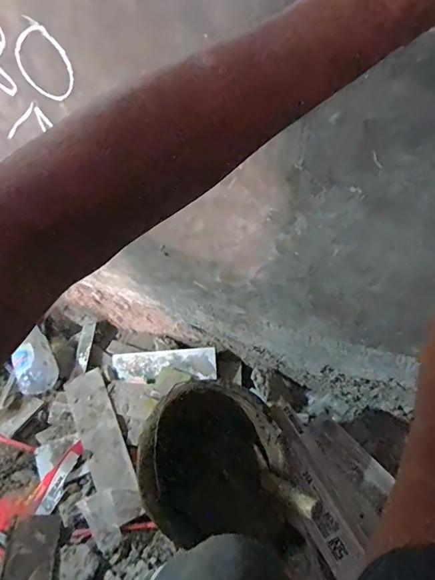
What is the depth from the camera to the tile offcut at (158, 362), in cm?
99.4
